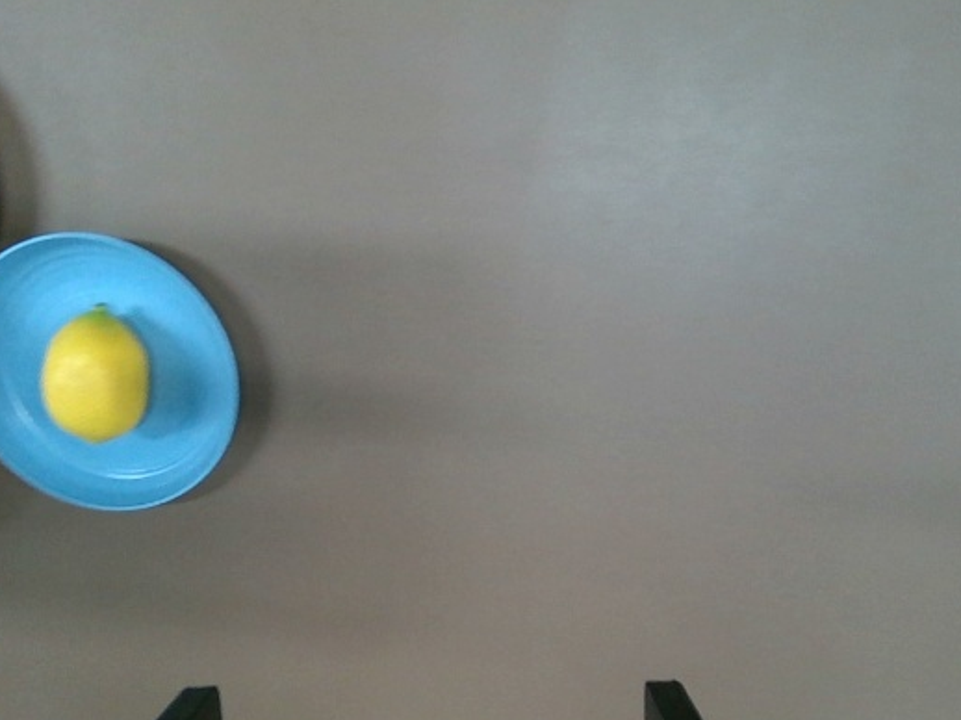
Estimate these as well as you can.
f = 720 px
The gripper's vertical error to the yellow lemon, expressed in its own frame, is 0.062 meters up.
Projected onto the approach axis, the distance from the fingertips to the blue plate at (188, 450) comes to 0.363 meters.
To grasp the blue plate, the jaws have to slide left.
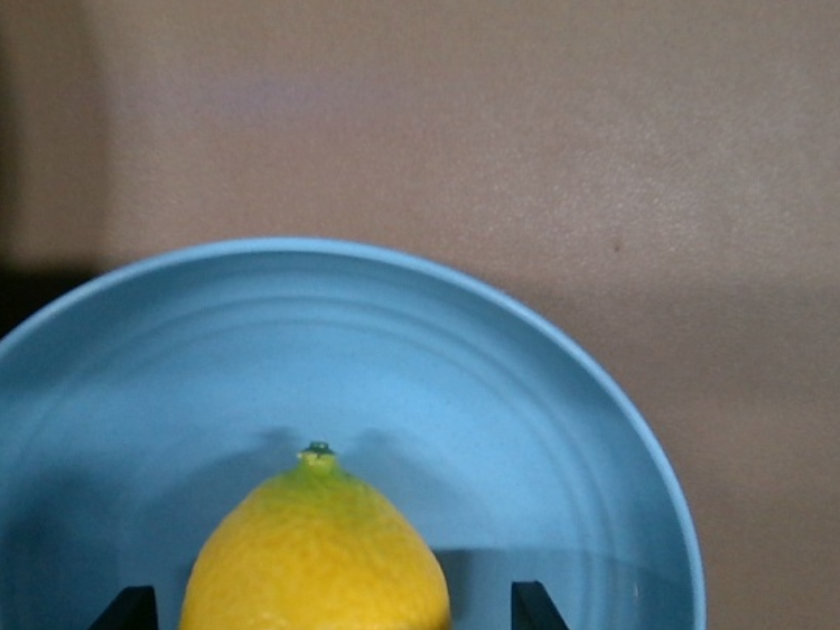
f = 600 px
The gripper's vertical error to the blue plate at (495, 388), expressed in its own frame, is 0.058 meters up.
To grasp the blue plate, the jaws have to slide right.
